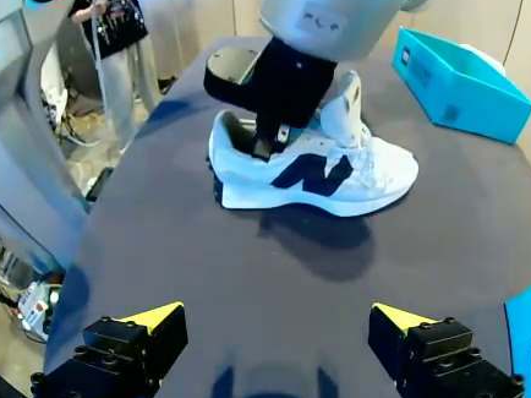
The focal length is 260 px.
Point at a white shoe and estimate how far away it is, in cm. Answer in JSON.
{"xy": [359, 170], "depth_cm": 30.8}
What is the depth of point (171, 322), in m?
0.10
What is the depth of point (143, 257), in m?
0.30
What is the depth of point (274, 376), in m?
0.23
